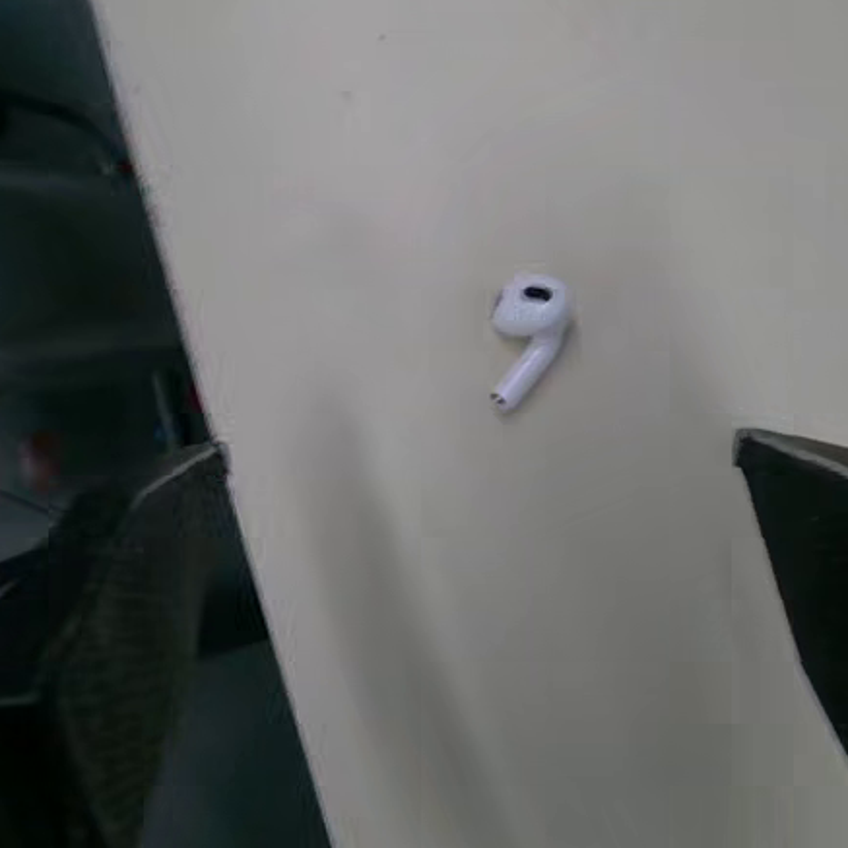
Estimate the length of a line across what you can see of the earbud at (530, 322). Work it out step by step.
Physical size ≈ 2.6 cm
Edge pixels: (530, 274), (530, 389)
Size in the image = 389 − 274 = 115 px
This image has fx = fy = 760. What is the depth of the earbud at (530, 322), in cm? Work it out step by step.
Distance from the camera = focal length × physical size / size in the image = 760 × 2.6 / 115 = 17.2 cm
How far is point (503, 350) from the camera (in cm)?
17.6
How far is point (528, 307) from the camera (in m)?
0.173
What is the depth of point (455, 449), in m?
0.179
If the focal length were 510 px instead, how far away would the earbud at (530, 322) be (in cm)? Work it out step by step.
Distance from the camera = focal length × physical size / size in the image = 510 × 2.6 / 115 = 11.5 cm
